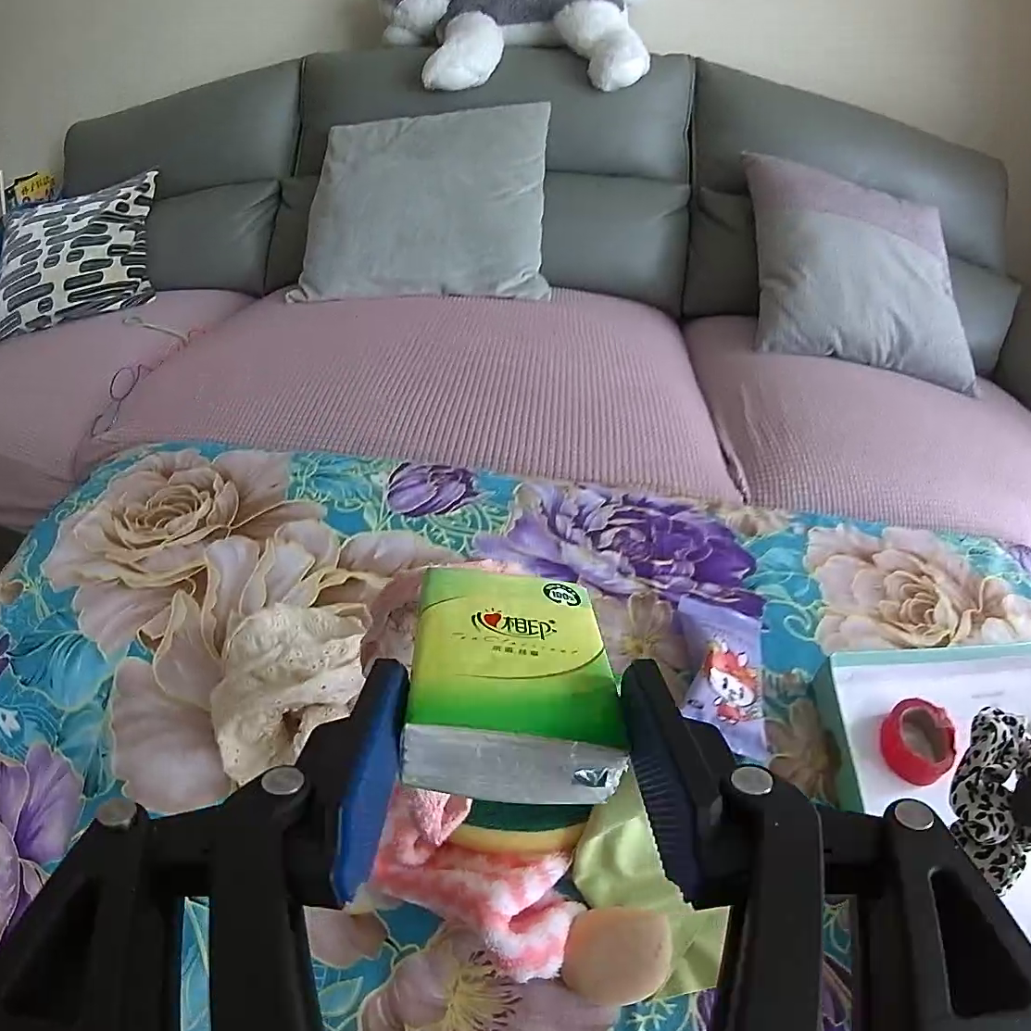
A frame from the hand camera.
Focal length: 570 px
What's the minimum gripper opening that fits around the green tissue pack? approximately 0.042 m
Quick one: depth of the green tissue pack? approximately 0.108 m
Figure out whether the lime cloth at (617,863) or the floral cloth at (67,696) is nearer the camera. the lime cloth
